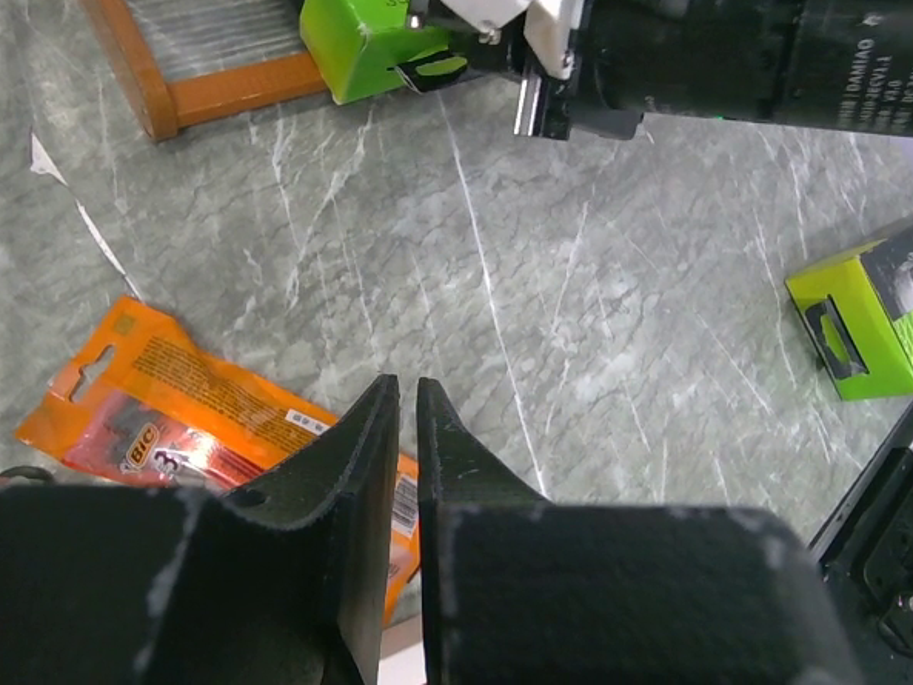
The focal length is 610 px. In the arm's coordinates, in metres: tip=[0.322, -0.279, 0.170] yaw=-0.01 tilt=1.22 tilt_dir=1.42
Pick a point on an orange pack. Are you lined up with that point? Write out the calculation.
Orange pack: pixel (168, 414)
Spot straight below the gripper: (303, 448)
Gap right in the image ≈ -0.060 m
Gap up in the image ≈ 0.008 m
Image right, in the arm's axes = (cos(yaw), sin(yaw)) = (cos(-0.01), sin(-0.01)) = (1.000, -0.010)
Image up, in the arm's axes = (-sin(yaw), cos(yaw)) = (0.010, 1.000)
Move = gap right · image right + gap up · image up = -0.060 · (1.000, -0.010) + 0.008 · (0.010, 1.000) = (-0.060, 0.009) m
Target = tip + move = (0.322, -0.279) + (-0.060, 0.009) = (0.262, -0.270) m
Distance to move = √((-0.060)² + 0.009²) = 0.061 m
Lined up (within 0.02 m)? 0.061 ≥ 0.02, so no
